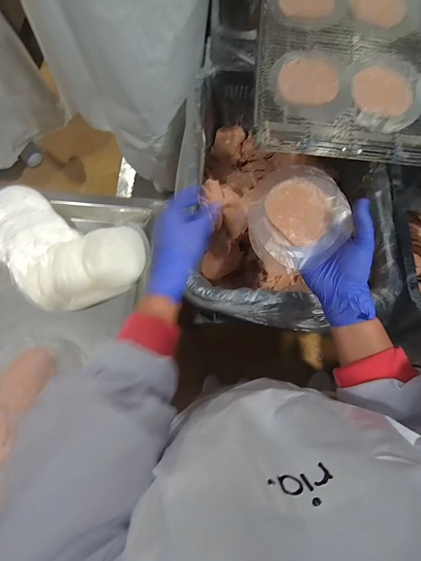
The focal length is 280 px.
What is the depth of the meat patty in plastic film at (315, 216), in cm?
37.1
